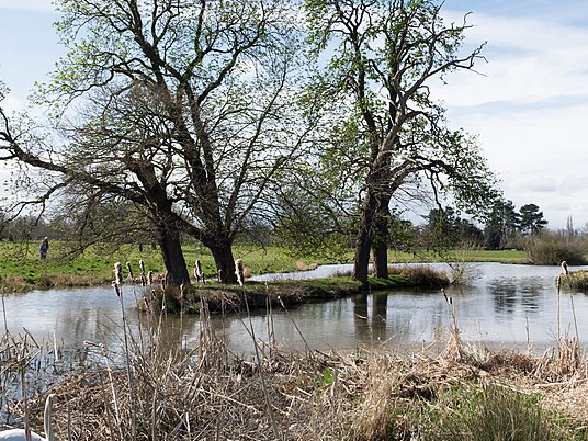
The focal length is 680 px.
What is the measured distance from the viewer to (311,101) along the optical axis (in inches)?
962

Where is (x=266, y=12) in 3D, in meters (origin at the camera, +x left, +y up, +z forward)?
(0.87, 6.50, 21.05)

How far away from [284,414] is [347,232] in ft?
58.6

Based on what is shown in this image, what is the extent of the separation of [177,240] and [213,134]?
3.17 meters

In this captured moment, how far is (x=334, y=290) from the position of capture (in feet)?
72.5

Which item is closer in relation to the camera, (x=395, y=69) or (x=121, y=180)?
(x=121, y=180)

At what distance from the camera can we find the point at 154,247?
746 inches

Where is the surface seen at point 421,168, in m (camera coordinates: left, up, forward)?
(-4.66, 1.90, 24.63)

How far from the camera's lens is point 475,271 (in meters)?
32.5

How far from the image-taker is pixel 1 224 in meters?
18.3

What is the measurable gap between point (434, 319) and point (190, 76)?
34.4 feet

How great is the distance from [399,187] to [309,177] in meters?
5.12

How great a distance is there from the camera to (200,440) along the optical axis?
521cm

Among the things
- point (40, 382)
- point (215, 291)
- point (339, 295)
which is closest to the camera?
point (40, 382)

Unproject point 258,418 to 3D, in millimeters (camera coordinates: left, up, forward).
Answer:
(286, -1594, 5559)

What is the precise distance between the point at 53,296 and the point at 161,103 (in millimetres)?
7795

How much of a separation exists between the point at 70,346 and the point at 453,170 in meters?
16.1

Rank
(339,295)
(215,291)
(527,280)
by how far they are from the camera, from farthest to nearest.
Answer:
(527,280), (339,295), (215,291)

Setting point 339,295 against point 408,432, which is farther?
point 339,295

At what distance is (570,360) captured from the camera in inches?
305

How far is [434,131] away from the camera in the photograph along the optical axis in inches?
972

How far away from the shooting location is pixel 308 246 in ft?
69.6

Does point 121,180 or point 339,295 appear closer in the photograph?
point 121,180
